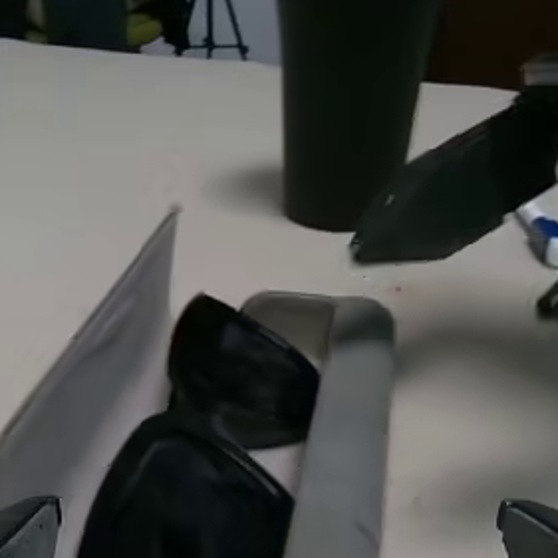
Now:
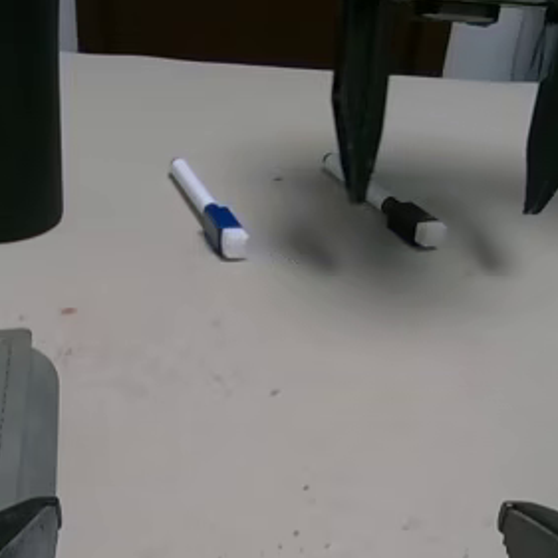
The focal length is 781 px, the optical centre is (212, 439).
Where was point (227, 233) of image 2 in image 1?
[553, 242]
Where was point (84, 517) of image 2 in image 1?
[404, 446]
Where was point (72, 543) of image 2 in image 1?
[393, 463]
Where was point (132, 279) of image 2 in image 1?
[457, 273]
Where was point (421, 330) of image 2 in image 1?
out of view
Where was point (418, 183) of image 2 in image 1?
out of view
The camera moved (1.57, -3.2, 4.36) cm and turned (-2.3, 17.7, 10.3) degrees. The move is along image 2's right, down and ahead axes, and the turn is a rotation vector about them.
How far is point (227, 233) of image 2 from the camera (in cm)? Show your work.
In image 1: (553, 242)
Lens distortion: small
Without the rotation = (553, 242) rotated by (2.3, -17.7, -10.3) degrees = (256, 190)
Disparity in y = 190 - 233 = -43 px
Pixels from centre = 190 - 439 = -249 px
Depth = (focal length * move down - pixels from centre * move ahead) / disparity = (781 * (-3.2) - (-249) * 4.36) / (-43) = (-2499.2 - (-1085.64)) / (-43) = -1413.56 / (-43) = 32.9 cm
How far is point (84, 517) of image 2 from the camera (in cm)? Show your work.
In image 1: (404, 446)
Lens distortion: small
Without the rotation = (404, 446) rotated by (2.3, -17.7, -10.3) degrees = (156, 403)
Disparity in y = 403 - 517 = -114 px
Pixels from centre = 403 - 439 = -36 px
Depth = (focal length * move down - pixels from centre * move ahead) / disparity = (781 * (-3.2) - (-36) * 4.36) / (-114) = (-2499.2 - (-156.96)) / (-114) = -2342.24 / (-114) = 20.5 cm
